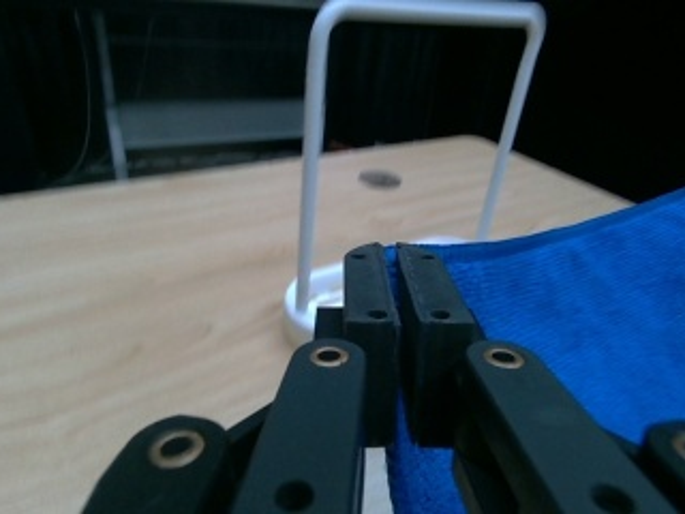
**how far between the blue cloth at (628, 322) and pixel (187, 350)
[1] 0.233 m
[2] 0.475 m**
1

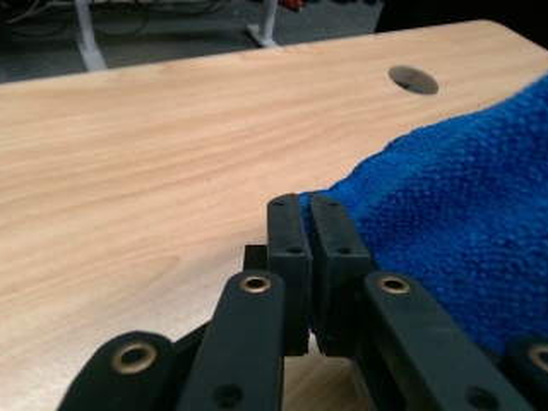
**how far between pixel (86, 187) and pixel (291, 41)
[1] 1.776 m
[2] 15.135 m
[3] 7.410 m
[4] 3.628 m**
1

